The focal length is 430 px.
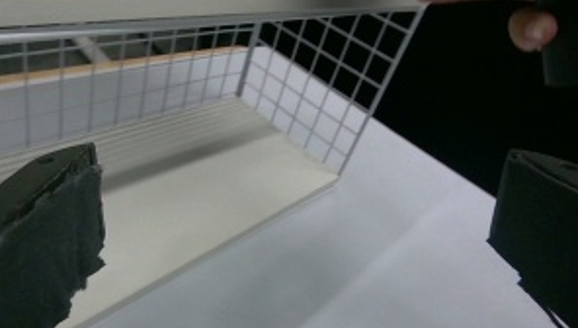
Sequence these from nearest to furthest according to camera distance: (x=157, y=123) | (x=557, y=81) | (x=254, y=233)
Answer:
(x=557, y=81)
(x=254, y=233)
(x=157, y=123)

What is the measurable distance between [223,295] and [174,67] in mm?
309

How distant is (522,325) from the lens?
373mm

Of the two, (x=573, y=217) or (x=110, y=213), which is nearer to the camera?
(x=573, y=217)

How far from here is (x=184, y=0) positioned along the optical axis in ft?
0.509

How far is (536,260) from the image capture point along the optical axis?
0.275ft

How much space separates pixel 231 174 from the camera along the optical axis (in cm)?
37.8

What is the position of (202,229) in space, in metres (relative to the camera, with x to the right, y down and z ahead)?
(-0.067, 0.050, 0.321)

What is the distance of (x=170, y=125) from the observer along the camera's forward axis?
40.3cm

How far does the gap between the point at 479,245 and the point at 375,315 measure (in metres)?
0.171

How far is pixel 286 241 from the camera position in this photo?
357mm

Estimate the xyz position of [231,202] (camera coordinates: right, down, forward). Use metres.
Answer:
(-0.049, 0.032, 0.353)

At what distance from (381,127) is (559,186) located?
1.652ft

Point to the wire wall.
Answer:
[313,71]

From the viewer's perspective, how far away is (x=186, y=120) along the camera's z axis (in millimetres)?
419

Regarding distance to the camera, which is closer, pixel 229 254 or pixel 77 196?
pixel 77 196

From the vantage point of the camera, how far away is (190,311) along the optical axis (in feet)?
0.914

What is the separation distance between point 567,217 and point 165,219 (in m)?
0.279
